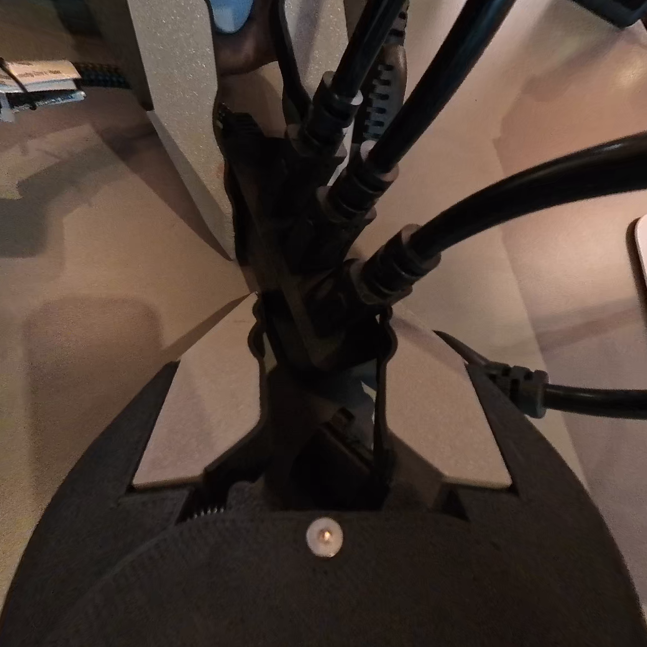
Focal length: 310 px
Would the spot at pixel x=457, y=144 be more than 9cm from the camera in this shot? Yes.
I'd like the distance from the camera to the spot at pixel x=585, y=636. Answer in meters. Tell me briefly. The spot at pixel x=585, y=636 lies at roughly 0.040m from the camera.
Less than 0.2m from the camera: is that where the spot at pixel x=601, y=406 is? Yes.
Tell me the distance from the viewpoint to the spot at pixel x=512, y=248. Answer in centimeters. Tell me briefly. From the viewpoint of this photo, the spot at pixel x=512, y=248 is 19.5cm away.
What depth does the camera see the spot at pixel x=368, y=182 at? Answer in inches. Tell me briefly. The spot at pixel x=368, y=182 has a depth from the camera of 3.5in.
